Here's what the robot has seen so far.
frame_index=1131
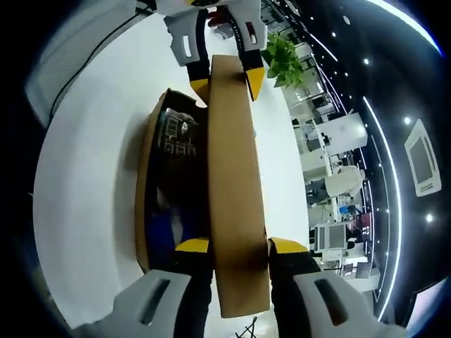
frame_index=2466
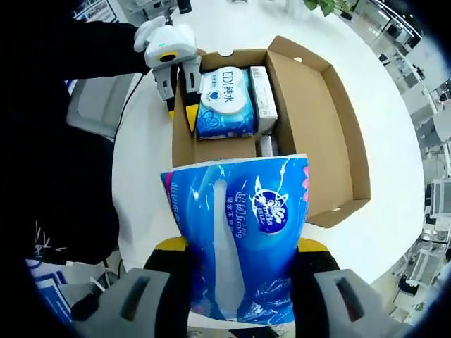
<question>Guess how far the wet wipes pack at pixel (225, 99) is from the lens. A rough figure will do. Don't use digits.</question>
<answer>twenty-one centimetres</answer>
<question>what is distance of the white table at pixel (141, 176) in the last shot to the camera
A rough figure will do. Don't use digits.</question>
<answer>twenty-six centimetres</answer>
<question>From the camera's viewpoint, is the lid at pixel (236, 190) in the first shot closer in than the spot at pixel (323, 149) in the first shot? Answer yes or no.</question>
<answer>yes</answer>
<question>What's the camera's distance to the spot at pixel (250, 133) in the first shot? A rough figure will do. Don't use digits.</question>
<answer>thirteen centimetres</answer>
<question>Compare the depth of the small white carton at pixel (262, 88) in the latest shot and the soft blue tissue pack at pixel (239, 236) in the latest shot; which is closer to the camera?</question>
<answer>the soft blue tissue pack</answer>
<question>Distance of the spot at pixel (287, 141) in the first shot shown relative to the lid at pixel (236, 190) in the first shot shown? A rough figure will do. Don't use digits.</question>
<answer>eighty-three centimetres</answer>
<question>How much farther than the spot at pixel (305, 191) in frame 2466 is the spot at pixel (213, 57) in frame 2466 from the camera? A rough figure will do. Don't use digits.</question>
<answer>thirteen centimetres</answer>
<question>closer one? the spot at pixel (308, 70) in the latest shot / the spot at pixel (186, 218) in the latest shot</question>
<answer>the spot at pixel (186, 218) in the latest shot</answer>
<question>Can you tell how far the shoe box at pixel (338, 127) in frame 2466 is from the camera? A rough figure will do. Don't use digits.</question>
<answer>twenty-three centimetres</answer>
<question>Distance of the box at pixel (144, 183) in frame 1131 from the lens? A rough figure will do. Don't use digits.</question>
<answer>eighteen centimetres</answer>
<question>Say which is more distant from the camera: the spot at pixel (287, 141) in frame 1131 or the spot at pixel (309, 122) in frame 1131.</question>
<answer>the spot at pixel (309, 122) in frame 1131</answer>
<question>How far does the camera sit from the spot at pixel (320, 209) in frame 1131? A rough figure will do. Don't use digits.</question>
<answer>two hundred fifty-seven centimetres</answer>
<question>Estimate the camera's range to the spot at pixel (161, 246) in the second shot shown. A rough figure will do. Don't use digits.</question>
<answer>eight centimetres</answer>
